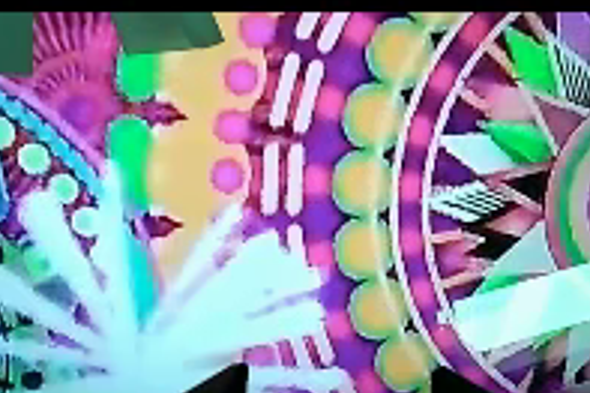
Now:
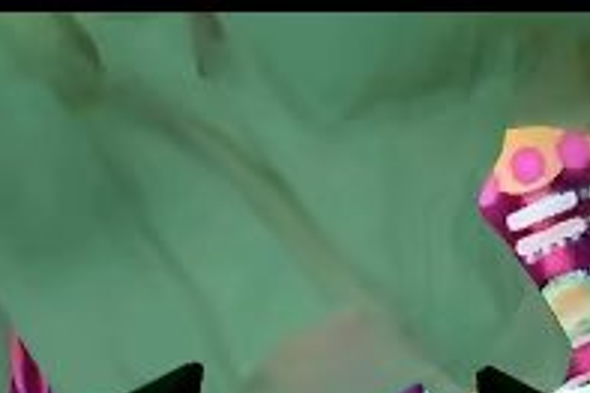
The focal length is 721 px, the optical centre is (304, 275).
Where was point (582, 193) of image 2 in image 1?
out of view
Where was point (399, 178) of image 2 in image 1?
out of view
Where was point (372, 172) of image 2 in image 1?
out of view
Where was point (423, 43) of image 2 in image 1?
out of view
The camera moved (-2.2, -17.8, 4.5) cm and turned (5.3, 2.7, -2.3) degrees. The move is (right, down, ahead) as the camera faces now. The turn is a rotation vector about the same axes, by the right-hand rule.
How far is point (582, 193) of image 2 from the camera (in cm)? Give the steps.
Same point in image 1: out of view, so can't triangulate
Estimated depth ≈ 33.3 cm
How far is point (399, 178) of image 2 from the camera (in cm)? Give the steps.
Same point in image 1: out of view, so can't triangulate
Estimated depth ≈ 31.4 cm
